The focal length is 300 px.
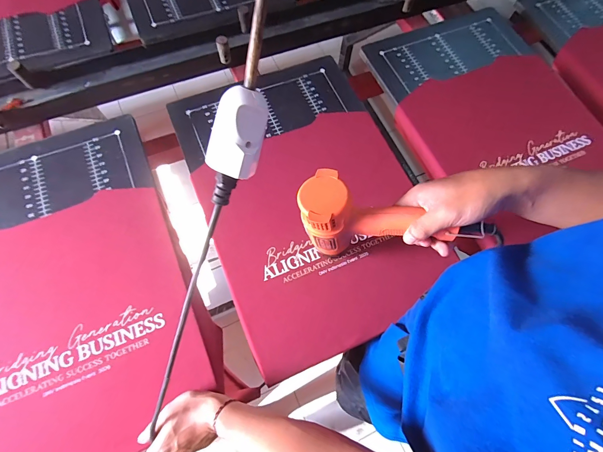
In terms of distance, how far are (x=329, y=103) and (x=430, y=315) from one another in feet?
1.65

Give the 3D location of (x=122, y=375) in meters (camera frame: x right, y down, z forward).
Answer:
(-0.282, 0.235, 0.477)

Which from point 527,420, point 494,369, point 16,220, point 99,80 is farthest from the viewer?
point 99,80

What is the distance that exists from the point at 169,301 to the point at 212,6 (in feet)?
2.44

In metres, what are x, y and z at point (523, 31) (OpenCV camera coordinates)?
(0.608, -0.534, 0.830)

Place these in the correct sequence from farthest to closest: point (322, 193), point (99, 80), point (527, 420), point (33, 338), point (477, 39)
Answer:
point (477, 39) → point (99, 80) → point (33, 338) → point (322, 193) → point (527, 420)

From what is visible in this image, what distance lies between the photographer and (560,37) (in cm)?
81.2

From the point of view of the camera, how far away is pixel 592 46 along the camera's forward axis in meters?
0.80

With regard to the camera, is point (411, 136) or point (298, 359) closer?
point (298, 359)

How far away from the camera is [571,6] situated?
0.84 m

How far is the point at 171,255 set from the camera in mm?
550

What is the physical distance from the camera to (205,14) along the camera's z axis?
772 millimetres

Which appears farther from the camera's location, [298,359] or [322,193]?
[298,359]

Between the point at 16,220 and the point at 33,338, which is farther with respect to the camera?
the point at 16,220

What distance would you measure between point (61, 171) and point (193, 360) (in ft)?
1.48

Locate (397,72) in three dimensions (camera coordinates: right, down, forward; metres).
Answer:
(0.229, -0.368, 0.725)

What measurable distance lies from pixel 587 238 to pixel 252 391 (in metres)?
0.55

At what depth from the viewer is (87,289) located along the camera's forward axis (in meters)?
0.52

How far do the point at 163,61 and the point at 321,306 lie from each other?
658 mm

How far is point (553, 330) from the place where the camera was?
220 mm

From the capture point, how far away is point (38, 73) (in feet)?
2.08

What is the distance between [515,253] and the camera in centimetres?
36.9

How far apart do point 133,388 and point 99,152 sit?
1.470ft
